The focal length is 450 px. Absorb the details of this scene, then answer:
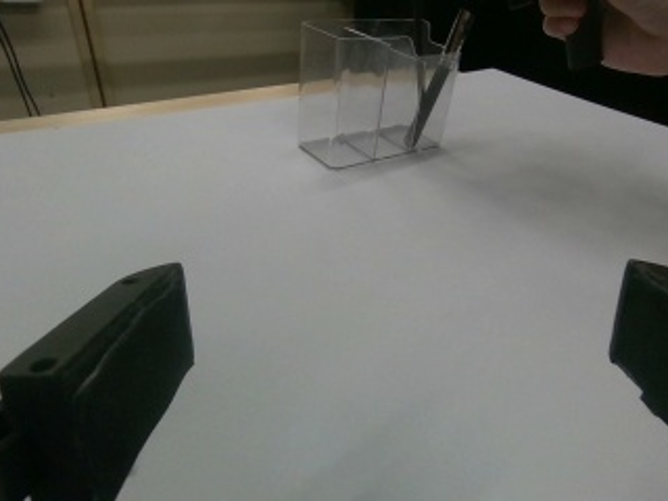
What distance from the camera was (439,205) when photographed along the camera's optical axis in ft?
1.088

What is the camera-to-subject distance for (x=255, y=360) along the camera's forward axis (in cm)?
20.6

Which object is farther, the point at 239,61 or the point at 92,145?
the point at 239,61

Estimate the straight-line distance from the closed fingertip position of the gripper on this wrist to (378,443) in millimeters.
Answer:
96

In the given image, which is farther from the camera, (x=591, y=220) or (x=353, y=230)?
(x=591, y=220)

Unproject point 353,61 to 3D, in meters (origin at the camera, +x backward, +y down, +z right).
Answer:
(-0.318, -0.133, 0.014)

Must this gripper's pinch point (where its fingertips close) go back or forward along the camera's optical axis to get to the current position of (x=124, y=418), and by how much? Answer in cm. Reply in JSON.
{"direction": "back", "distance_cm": 4.1}

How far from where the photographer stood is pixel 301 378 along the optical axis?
0.656 ft

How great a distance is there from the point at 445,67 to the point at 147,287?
0.351 m

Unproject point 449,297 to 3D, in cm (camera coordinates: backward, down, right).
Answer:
(-25.1, 2.6, 6.5)

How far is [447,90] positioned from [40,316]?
335 mm

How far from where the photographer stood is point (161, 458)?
16.7 cm

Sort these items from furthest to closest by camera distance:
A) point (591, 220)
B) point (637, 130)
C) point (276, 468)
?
point (637, 130) > point (591, 220) > point (276, 468)

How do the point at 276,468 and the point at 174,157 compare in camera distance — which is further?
the point at 174,157

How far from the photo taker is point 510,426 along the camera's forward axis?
187 millimetres

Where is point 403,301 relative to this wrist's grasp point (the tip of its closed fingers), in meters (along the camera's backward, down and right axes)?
(-0.133, 0.021, 0.023)

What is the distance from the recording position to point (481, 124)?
482mm

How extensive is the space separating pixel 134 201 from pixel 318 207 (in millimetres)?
122

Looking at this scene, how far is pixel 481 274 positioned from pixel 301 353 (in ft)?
0.406

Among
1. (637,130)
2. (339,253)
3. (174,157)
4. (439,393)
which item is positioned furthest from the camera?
(637,130)

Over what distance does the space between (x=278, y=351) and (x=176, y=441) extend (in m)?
0.057

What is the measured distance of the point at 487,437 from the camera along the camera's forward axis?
182 millimetres

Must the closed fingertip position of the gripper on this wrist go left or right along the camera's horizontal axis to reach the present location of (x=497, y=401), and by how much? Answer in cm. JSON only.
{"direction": "right", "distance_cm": 5.7}

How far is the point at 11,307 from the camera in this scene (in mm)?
221

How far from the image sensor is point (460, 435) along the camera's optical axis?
182mm

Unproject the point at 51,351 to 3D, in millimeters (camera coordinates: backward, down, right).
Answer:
(-63, 14, -39)

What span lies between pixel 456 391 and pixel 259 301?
106 mm
